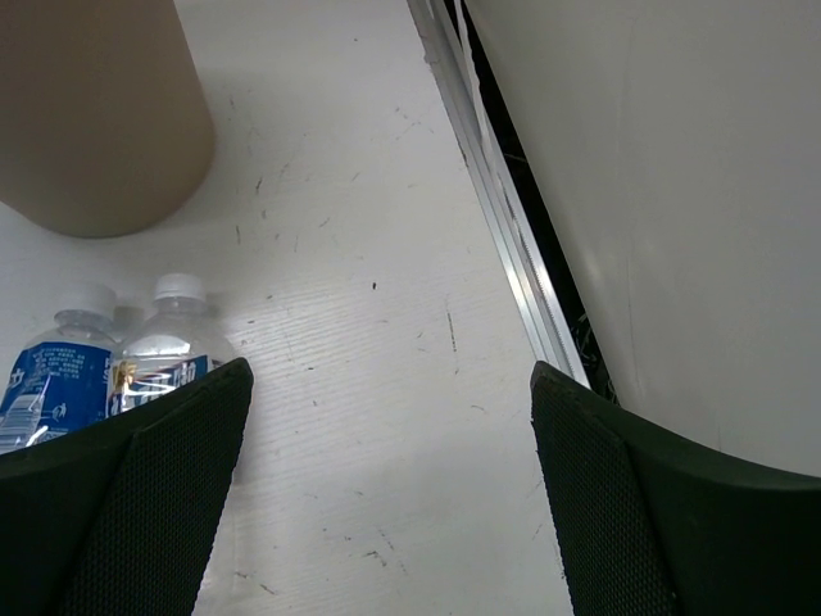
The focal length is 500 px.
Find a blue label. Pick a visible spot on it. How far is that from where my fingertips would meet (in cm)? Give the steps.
Where the fingertips would meet: pixel (389, 371), depth: about 14.9 cm
Blue label: pixel (58, 381), depth: about 27.4 cm
Forward = object depth - fingertip depth = 27.4 - 14.9 = 12.5 cm
Right of the fingertips: about -18.8 cm
Down from the fingertips: about 2.0 cm
Total distance = sqrt(forward^2 + right^2 + down^2) = sqrt(12.5^2 + (-18.8)^2 + 2.0^2) = 22.7 cm
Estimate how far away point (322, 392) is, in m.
0.34
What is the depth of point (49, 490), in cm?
6.7
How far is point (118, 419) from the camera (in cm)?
9.7
